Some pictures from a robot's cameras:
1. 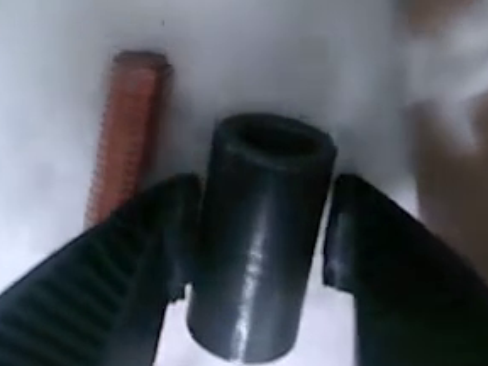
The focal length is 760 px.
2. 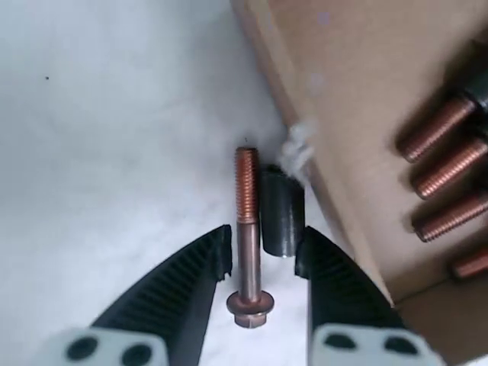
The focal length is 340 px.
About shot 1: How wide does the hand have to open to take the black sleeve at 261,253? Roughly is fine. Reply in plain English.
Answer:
18 mm or so.
